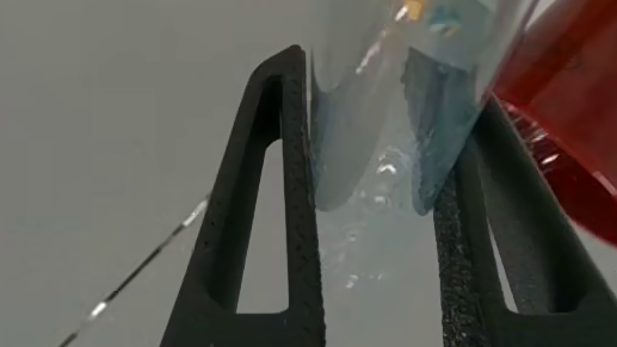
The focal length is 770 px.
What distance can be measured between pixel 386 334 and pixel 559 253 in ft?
1.21

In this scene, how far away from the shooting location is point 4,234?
42.3 centimetres

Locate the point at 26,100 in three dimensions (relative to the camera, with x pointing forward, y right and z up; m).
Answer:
(0.416, -0.153, 0.040)

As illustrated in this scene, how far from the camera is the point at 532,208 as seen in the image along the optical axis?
0.10 m

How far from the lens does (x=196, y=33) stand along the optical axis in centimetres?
42.1

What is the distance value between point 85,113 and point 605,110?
28.5cm

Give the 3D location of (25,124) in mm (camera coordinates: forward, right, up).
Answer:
(418, -154, 27)

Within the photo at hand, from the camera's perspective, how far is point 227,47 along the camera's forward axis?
1.391 ft

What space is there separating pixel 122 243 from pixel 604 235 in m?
0.26

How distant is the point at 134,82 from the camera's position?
42.1cm

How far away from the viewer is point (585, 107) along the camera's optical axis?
0.23 m

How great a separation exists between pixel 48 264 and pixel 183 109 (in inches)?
4.43

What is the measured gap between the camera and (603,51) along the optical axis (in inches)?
9.21

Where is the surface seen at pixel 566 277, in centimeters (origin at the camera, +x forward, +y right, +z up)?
(8.7, 2.9, -1.1)

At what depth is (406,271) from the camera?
44.8cm

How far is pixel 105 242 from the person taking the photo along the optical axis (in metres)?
0.43
